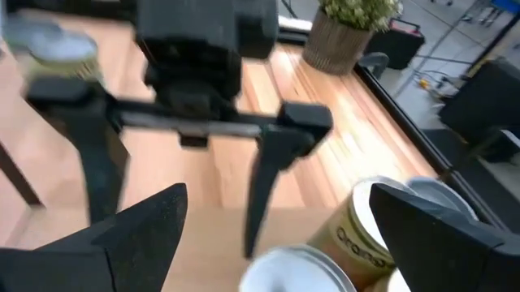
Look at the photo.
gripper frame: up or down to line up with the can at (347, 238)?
down

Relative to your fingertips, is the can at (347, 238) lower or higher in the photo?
lower

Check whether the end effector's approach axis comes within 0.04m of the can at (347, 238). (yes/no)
no

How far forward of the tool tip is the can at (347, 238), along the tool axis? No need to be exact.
0.06m

